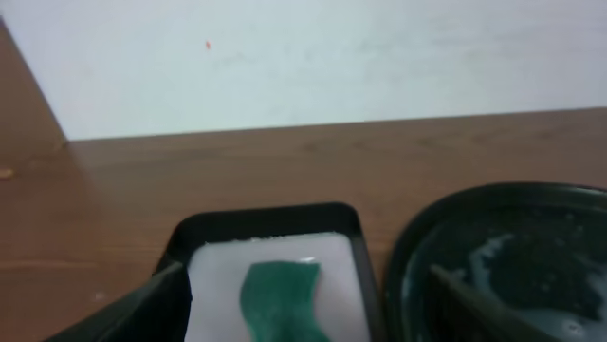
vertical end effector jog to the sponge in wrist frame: down by 5 inches
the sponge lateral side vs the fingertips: left
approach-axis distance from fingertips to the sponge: 4 inches
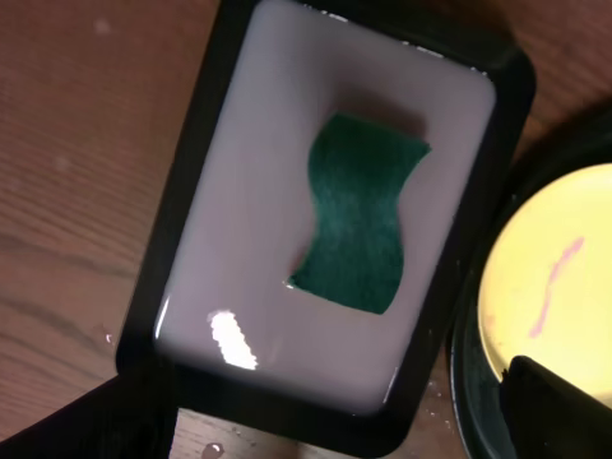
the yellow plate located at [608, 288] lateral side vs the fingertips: right
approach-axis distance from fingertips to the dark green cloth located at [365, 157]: 7 inches
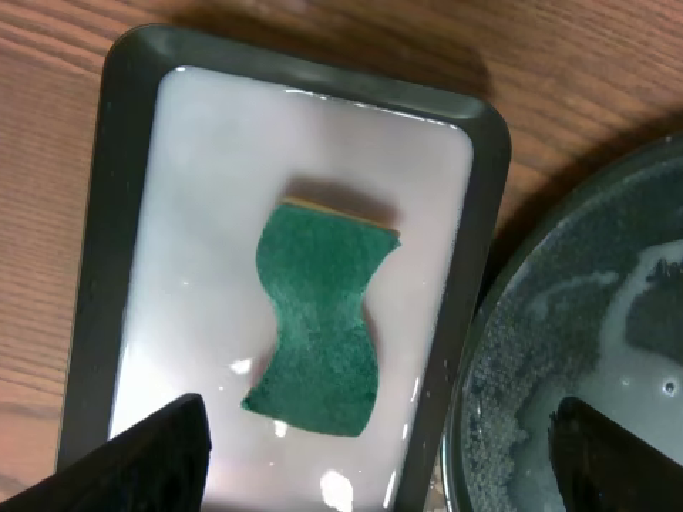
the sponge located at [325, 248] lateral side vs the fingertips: left
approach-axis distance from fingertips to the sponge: 5 inches
